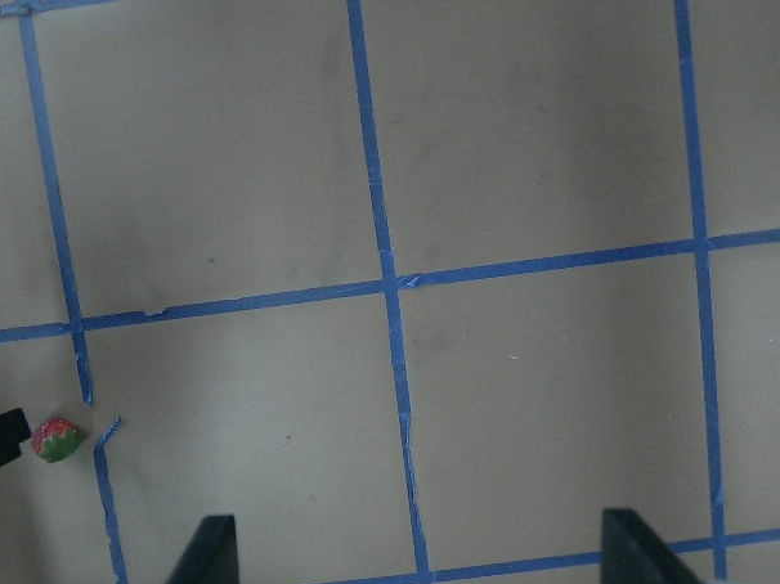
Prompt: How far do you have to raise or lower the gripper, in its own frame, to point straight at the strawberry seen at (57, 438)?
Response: 6.4 centimeters down

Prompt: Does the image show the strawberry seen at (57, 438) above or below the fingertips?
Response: above

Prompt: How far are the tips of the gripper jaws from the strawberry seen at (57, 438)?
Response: 37.0 centimeters

